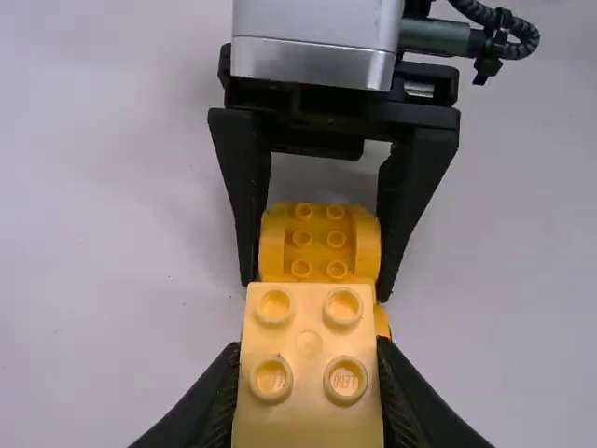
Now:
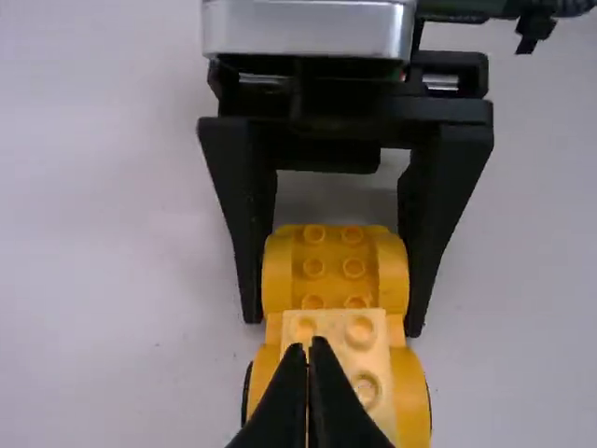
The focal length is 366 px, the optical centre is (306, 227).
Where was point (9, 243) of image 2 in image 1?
[66, 178]
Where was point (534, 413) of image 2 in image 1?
[467, 390]
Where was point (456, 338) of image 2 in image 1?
[417, 319]
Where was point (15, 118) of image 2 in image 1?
[83, 75]
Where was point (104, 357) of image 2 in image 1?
[128, 281]
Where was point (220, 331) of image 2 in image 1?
[223, 278]
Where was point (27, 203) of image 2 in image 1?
[84, 148]
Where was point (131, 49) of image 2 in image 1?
[190, 29]
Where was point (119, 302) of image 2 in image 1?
[146, 240]
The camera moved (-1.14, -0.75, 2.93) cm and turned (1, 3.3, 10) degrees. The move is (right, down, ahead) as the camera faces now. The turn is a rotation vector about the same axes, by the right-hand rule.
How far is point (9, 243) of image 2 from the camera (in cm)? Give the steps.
In image 1: (66, 178)
Lens distortion: small
With the camera's turn undone = (66, 178) rotated by (-1, -3.3, -10) degrees = (30, 229)
Shift in x = 30 − 9 = 21 px
Pixels from centre = 30 − 306 = -276 px
Depth = (focal length × move right − pixels from centre × move ahead) ÷ shift = (366 × (-1.14) − (-276) × 2.93) ÷ 21 = (-417.24 − (-808.68)) ÷ 21 = 391.44 ÷ 21 = 18.6 cm
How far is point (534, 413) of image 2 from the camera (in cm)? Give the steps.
In image 1: (467, 390)
Lens distortion: small
With the camera's turn undone = (467, 390) rotated by (-1, -3.3, -10) degrees = (469, 365)
Shift in x = 469 − 534 = -65 px
Pixels from centre = 469 − 306 = 163 px
Depth = (focal length × move right − pixels from centre × move ahead) ÷ shift = (366 × (-1.14) − 163 × 2.93) ÷ (-65) = (-417.24 − 477.59) ÷ (-65) = -894.83 ÷ (-65) = 13.8 cm
